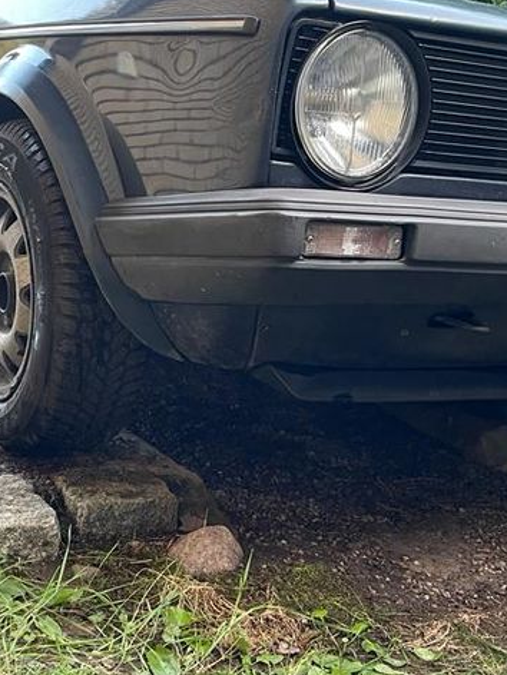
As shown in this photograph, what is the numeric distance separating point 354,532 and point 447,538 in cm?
21

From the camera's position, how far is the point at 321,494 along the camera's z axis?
264cm

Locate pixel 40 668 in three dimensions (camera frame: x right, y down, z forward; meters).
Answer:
(-0.34, 0.53, 1.73)

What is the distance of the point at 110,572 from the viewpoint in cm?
208

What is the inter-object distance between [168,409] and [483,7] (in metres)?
1.42

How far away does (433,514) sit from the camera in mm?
2601

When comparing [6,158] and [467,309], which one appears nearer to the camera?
[467,309]

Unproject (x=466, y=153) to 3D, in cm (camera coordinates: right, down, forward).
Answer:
(39, -34, 205)

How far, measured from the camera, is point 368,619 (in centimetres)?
202

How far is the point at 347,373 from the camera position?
2209 millimetres

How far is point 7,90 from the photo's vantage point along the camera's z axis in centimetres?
241

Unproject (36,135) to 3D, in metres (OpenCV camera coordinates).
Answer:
(-0.47, -0.44, 2.40)

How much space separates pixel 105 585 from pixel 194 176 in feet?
2.53

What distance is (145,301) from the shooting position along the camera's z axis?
2160 millimetres

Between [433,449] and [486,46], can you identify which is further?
[433,449]

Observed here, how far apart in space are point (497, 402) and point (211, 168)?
1.59 m

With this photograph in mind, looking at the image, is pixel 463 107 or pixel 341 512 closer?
pixel 463 107

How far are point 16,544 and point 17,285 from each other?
677 millimetres

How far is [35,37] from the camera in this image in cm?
243

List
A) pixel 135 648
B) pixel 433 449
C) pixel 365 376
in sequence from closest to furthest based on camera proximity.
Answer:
pixel 135 648 → pixel 365 376 → pixel 433 449

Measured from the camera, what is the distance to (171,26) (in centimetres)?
203

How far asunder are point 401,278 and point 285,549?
71 centimetres

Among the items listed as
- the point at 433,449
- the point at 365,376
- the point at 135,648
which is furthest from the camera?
the point at 433,449
